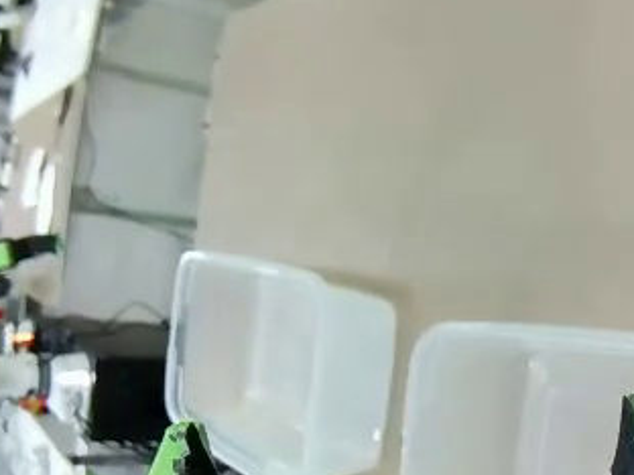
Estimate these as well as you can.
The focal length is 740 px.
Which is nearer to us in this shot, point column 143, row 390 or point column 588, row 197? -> Closer: point column 588, row 197
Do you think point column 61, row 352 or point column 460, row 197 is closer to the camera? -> The closer one is point column 460, row 197.
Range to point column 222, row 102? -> Close to 108.5 centimetres.
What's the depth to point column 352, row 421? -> It's 71.6 centimetres away.
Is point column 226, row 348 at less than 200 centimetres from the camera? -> yes
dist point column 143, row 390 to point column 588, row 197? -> That's roughly 168.0 centimetres.
